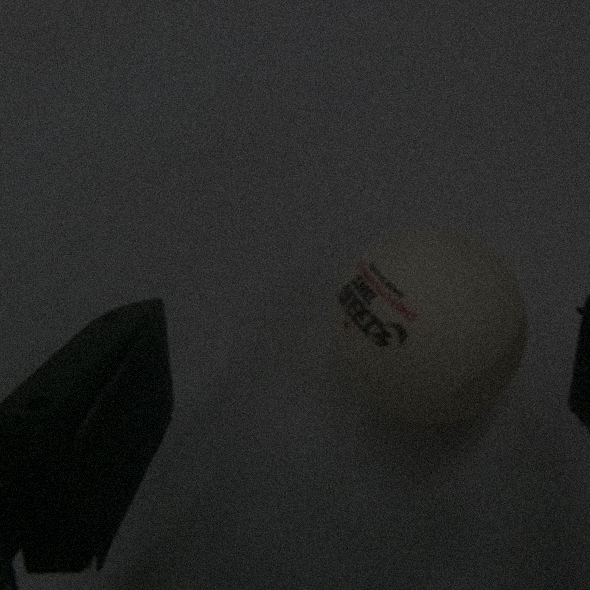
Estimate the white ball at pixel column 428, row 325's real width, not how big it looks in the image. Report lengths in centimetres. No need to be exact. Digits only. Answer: 4
